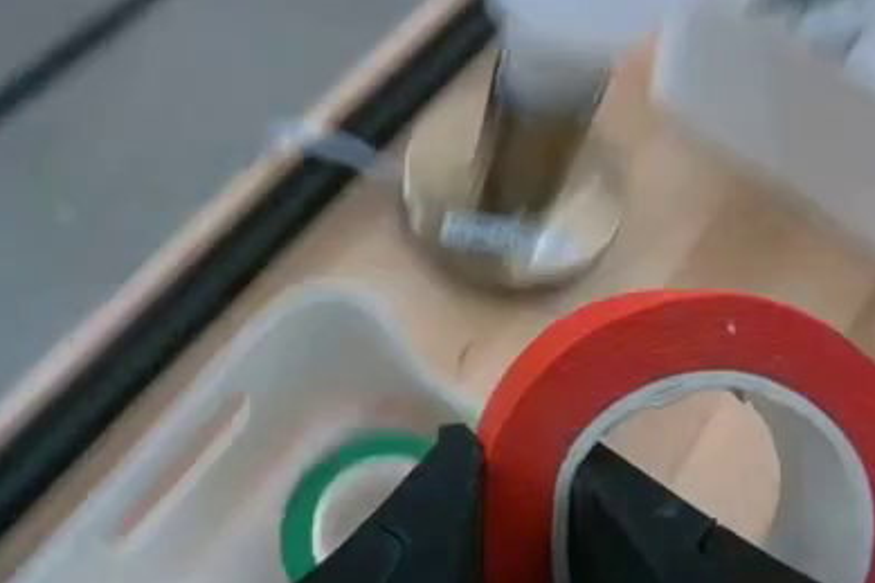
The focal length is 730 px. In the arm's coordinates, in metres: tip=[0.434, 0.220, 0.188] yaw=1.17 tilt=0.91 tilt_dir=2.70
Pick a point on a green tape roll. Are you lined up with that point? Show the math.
Green tape roll: at (370, 444)
Where the gripper would land if lowered vertically: (521, 463)
Gap right in the picture ~ -0.031 m
Gap up in the picture ~ 0.051 m
Picture right, in the arm's axes = (cos(yaw), sin(yaw)) = (cos(1.17), sin(1.17)) = (0.390, 0.921)
Picture up, in the arm's axes = (-sin(yaw), cos(yaw)) = (-0.921, 0.390)
Move = gap right * picture right + gap up * picture up = -0.031 * (0.390, 0.921) + 0.051 * (-0.921, 0.390) = (-0.059, -0.009) m
Target = tip + move = (0.434, 0.220) + (-0.059, -0.009) = (0.375, 0.211) m
Length of the move = sqrt((-0.059)**2 + (-0.009)**2) = 0.060 m
Lined up (within 0.02 m)? 0.060 >= 0.02, so no
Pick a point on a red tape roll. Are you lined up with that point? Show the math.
Red tape roll: at (639, 338)
Where the gripper would land if lowered vertically: (521, 463)
Gap right in the picture ~ 0.013 m
Gap up in the picture ~ 0.007 m
Picture right, in the arm's axes = (cos(yaw), sin(yaw)) = (cos(1.17), sin(1.17)) = (0.390, 0.921)
Picture up, in the arm's axes = (-sin(yaw), cos(yaw)) = (-0.921, 0.390)
Move = gap right * picture right + gap up * picture up = 0.013 * (0.390, 0.921) + 0.007 * (-0.921, 0.390) = (-0.001, 0.015) m
Target = tip + move = (0.434, 0.220) + (-0.001, 0.015) = (0.433, 0.235) m
Length of the move = sqrt((-0.001)**2 + 0.015**2) = 0.015 m
Lined up (within 0.02 m)? 0.015 < 0.02, so yes
